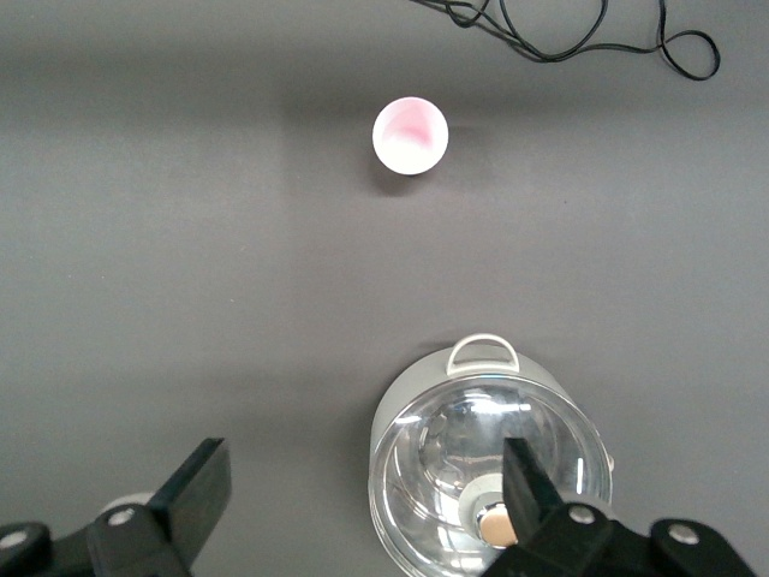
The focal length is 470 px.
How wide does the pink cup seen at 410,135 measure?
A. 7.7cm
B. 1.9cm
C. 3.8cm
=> A. 7.7cm
